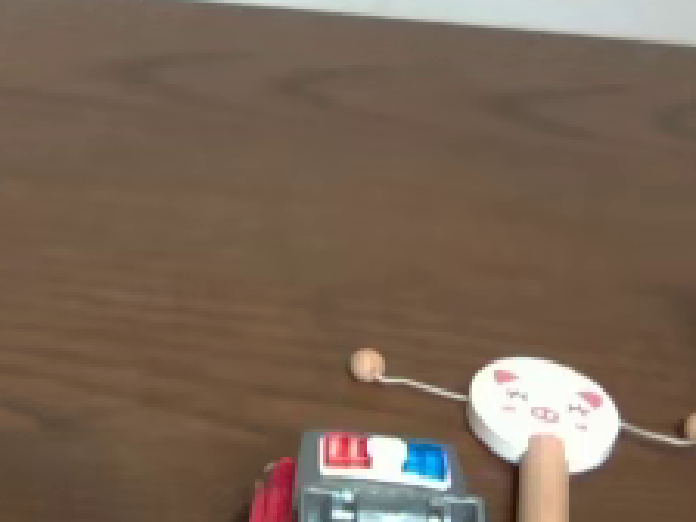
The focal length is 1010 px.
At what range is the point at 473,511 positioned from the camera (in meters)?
0.225

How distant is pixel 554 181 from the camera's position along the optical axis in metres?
0.490

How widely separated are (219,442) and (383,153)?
205 mm

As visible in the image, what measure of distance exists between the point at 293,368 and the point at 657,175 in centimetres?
24.1

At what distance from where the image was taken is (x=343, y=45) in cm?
57.8

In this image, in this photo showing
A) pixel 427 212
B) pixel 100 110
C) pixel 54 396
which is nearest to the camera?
pixel 54 396

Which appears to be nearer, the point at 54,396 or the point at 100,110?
the point at 54,396

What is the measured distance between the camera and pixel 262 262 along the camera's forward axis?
0.406m

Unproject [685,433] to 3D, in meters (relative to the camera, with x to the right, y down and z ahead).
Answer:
(0.116, 0.060, 0.364)

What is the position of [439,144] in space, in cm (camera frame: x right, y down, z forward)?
(4.3, -5.7, 50.2)

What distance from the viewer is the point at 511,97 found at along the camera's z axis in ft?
1.815

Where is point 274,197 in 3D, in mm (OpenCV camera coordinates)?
(-33, -28, 444)

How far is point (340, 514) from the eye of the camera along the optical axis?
8.39 inches

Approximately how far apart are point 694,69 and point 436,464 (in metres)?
0.450

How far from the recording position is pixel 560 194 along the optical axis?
0.483 m

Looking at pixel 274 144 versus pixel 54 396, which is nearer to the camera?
pixel 54 396

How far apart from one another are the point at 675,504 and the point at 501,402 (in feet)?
0.207

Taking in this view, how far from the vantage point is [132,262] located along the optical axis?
15.44 inches

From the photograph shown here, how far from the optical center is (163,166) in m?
0.449

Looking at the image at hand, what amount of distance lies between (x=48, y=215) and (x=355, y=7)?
275 mm

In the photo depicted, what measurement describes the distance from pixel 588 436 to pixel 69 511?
0.167 m

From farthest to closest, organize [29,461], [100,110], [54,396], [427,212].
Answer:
[100,110], [427,212], [54,396], [29,461]
